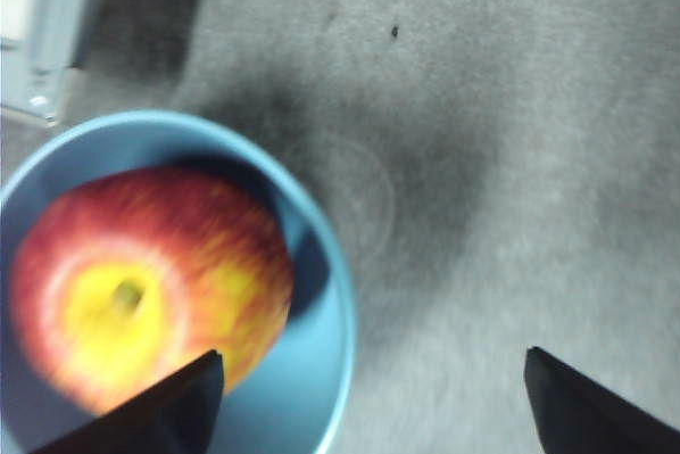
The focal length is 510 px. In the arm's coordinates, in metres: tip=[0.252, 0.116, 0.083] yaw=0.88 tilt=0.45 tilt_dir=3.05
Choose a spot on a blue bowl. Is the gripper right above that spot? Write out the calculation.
Blue bowl: pixel (279, 420)
Going straight down, the gripper lands at: (420, 323)
Offset right in the picture ≈ -0.042 m
Offset up in the picture ≈ -0.029 m
Picture right, in the arm's axes = (cos(yaw), sin(yaw)) = (cos(0.88), sin(0.88)) = (0.637, 0.771)
Picture up, in the arm's axes = (-sin(yaw), cos(yaw)) = (-0.771, 0.637)
Move = offset right × picture right + offset up × picture up = -0.042 × (0.637, 0.771) + (-0.029) × (-0.771, 0.637) = (-0.004, -0.051) m
Target = tip + move = (0.252, 0.116) + (-0.004, -0.051) = (0.248, 0.065) m
Length of the move = √((-0.004)² + (-0.051)²) = 0.051 m
Lined up (within 0.02 m)? 0.051 ≥ 0.02, so no
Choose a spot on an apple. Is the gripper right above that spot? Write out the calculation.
Apple: pixel (148, 269)
Going straight down, the gripper lands at: (420, 323)
Offset right in the picture ≈ -0.058 m
Offset up in the picture ≈ 0.022 m
Picture right, in the arm's axes = (cos(yaw), sin(yaw)) = (cos(0.88), sin(0.88)) = (0.637, 0.771)
Picture up, in the arm's axes = (-sin(yaw), cos(yaw)) = (-0.771, 0.637)
Move = offset right × picture right + offset up × picture up = -0.058 × (0.637, 0.771) + 0.022 × (-0.771, 0.637) = (-0.054, -0.031) m
Target = tip + move = (0.252, 0.116) + (-0.054, -0.031) = (0.198, 0.085) m
Length of the move = √((-0.054)² + (-0.031)²) = 0.062 m
Lined up (within 0.02 m)? 0.062 ≥ 0.02, so no
